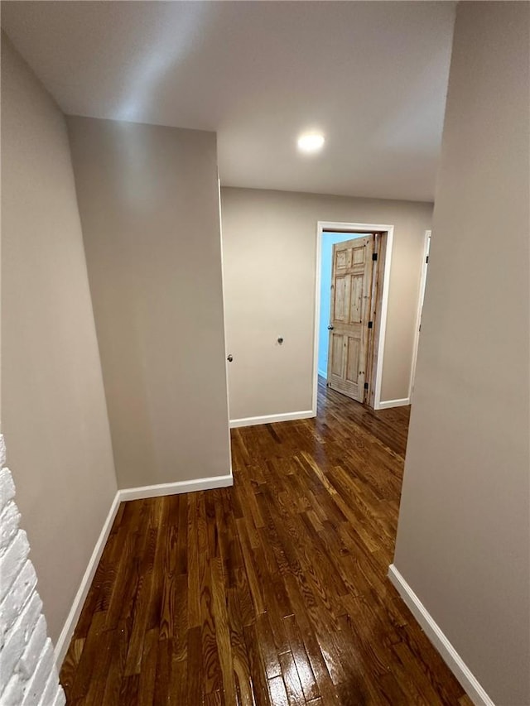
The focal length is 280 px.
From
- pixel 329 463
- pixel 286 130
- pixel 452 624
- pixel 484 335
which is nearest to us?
pixel 484 335

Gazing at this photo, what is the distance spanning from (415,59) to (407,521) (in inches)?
80.5

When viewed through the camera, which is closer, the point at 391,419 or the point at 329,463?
the point at 329,463

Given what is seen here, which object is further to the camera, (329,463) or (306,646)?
(329,463)

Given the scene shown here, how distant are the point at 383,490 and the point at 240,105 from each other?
8.64ft

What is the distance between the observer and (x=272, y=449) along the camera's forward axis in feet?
8.81

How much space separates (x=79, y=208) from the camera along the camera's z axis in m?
1.60

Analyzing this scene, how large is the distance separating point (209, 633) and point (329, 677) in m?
0.51

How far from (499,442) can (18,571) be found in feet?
4.87

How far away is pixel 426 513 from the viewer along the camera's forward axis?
47.5 inches

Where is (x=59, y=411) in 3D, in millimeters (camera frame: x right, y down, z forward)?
(-926, 265, 1253)

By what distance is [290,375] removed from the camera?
315 centimetres

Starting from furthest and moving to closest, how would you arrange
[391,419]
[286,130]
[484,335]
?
[391,419] → [286,130] → [484,335]

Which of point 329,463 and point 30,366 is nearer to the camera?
point 30,366

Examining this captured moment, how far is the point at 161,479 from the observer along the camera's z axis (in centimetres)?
206

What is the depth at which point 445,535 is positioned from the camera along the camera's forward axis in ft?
3.66

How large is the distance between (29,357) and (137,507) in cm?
140

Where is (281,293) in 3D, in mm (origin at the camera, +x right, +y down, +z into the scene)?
(170, -628, 2932)

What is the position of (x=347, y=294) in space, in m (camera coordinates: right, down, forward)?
(1.11, -0.79, 3.75)

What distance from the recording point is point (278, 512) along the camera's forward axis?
6.25 feet

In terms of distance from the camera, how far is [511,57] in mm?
799

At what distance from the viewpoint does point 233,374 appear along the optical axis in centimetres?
298

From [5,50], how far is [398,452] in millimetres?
3436
